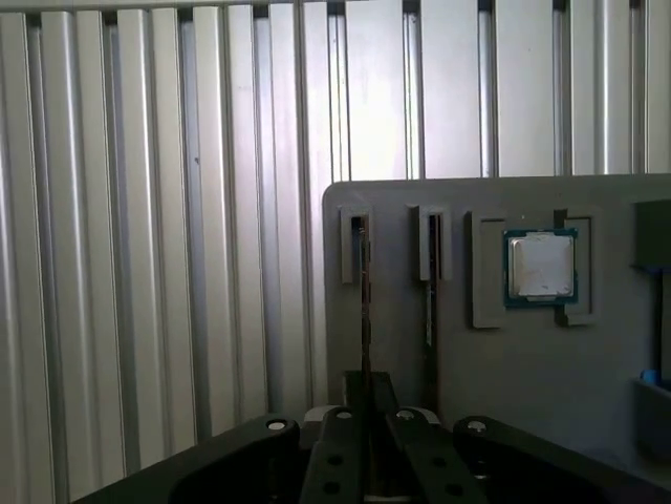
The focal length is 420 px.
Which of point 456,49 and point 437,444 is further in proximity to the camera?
point 456,49

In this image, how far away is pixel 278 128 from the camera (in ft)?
0.710

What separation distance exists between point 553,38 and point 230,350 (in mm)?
238

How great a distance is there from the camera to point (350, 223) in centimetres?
20.3

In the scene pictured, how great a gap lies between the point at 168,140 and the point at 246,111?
0.044 meters

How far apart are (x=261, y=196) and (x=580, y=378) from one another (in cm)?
19.2

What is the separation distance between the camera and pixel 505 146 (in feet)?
0.707

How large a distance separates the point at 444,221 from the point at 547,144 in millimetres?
79

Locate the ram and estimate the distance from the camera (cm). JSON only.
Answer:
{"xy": [364, 277], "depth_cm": 19.2}

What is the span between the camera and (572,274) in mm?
201

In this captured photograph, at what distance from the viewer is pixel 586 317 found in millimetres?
203

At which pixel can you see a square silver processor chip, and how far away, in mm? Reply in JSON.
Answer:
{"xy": [542, 266], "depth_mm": 200}

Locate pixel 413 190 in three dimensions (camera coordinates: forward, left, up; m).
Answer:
(0.211, -0.039, 0.033)

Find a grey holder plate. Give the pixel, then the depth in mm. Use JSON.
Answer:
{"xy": [398, 348], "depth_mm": 214}

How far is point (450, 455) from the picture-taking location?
0.291ft

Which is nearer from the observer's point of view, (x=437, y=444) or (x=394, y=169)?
(x=437, y=444)

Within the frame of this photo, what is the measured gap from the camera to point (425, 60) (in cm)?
21.5

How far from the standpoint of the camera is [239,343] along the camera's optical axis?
0.725 feet

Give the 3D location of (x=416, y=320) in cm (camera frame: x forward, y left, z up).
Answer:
(21.3, -4.1, -3.3)
